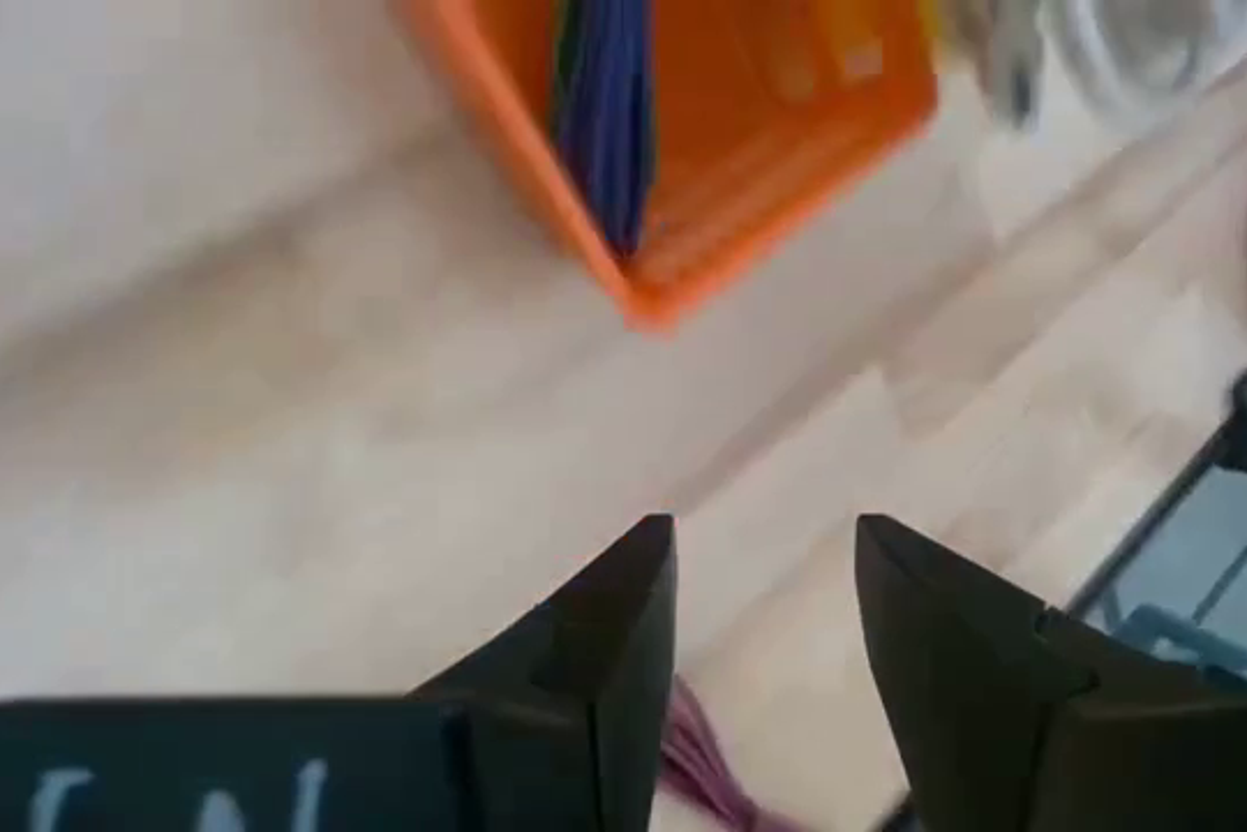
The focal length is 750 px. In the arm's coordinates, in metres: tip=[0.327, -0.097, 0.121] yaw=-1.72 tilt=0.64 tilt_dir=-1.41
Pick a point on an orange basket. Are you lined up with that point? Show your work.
Orange basket: at (797, 88)
Where the gripper would land if lowered straight down: (484, 433)
Gap right in the picture: about 0.097 m
Gap up in the picture: about 0.102 m
Picture right, in the arm's axes = (cos(yaw), sin(yaw)) = (cos(-1.72), sin(-1.72)) = (-0.149, -0.989)
Picture up, in the arm's axes = (-sin(yaw), cos(yaw)) = (0.989, -0.149)
Move = gap right * picture right + gap up * picture up = 0.097 * (-0.149, -0.989) + 0.102 * (0.989, -0.149) = (0.086, -0.111) m
New position = tip + move = (0.327, -0.097) + (0.086, -0.111) = (0.413, -0.208) m
Length of the move = sqrt(0.086^2 + (-0.111)^2) = 0.140 m
Lined up (within 0.02 m)? 0.140 >= 0.02, so no
